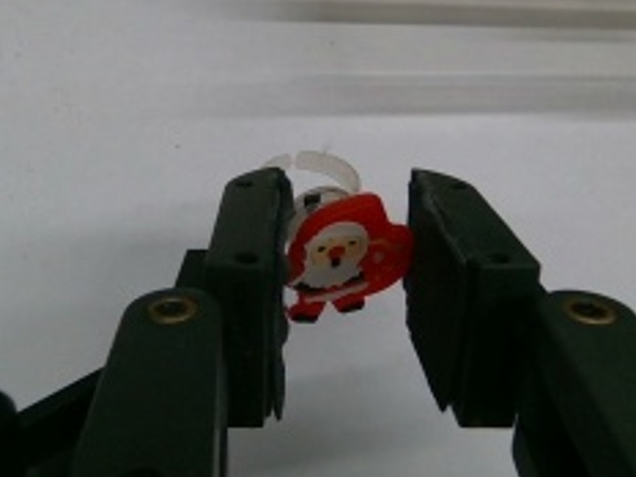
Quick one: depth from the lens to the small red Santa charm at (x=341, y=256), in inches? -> 4.0 in
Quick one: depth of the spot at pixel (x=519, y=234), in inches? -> 6.7 in
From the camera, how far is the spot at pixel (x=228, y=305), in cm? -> 8.0 cm
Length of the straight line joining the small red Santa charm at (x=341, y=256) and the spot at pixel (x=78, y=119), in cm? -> 9.8 cm
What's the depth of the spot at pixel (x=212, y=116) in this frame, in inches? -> 6.7 in
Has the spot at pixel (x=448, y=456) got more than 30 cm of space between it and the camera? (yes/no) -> No
